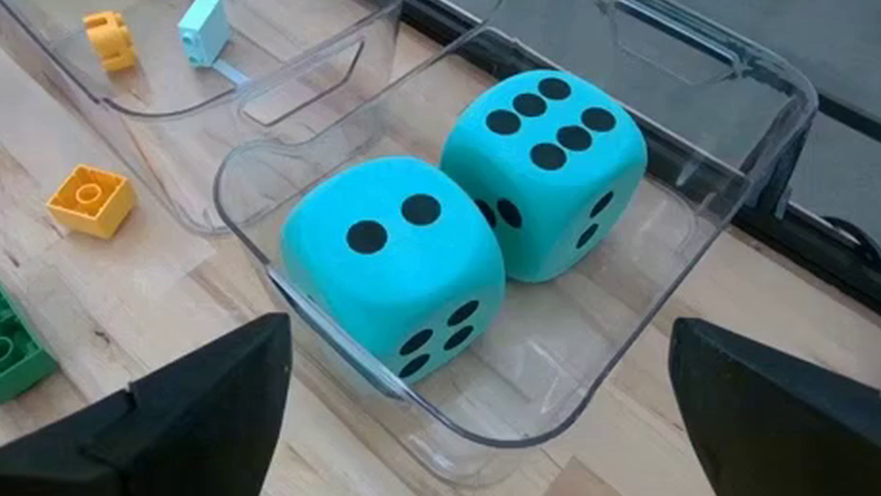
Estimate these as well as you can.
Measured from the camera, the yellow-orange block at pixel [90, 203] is 0.35 m away.
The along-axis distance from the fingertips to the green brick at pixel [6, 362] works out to 0.15 m.
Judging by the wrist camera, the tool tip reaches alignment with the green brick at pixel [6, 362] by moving down.
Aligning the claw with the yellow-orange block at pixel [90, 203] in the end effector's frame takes 0.20 m to the left and 0.05 m down.
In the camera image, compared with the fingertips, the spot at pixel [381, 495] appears lower.
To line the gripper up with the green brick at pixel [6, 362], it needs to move 0.21 m to the left.
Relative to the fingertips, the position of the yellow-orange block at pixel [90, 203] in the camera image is higher.
